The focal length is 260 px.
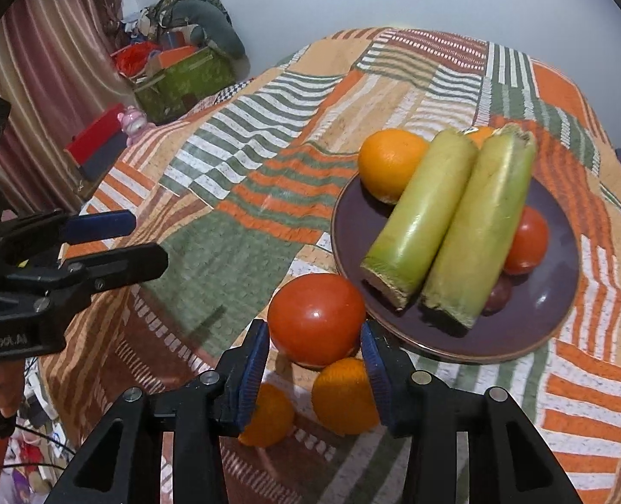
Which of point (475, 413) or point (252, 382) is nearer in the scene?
point (475, 413)

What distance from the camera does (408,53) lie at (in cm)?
32.9

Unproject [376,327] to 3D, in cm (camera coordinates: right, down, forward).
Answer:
(2.8, 3.2, 10.8)

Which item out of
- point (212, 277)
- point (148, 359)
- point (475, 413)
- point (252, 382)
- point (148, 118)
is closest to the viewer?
point (475, 413)

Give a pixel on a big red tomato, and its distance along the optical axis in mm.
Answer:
(316, 318), 115 mm

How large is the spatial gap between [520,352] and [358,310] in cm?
9.5

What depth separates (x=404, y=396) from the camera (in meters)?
0.07

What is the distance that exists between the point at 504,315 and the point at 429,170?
0.320ft

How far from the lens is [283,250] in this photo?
19.0cm

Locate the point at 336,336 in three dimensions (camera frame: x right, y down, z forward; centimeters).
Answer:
(1.2, 3.8, 11.5)

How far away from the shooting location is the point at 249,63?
1254 millimetres

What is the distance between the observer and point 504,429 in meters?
0.04

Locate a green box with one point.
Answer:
(183, 82)

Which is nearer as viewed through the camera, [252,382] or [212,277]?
[252,382]

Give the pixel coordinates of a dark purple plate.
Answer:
[548,318]

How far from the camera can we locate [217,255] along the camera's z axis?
7.99 inches

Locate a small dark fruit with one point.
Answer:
(499, 295)

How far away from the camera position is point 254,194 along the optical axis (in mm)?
241

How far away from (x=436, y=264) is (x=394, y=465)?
10.5 centimetres

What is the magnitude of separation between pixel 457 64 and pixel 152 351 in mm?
558

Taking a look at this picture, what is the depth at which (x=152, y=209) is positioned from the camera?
266 millimetres
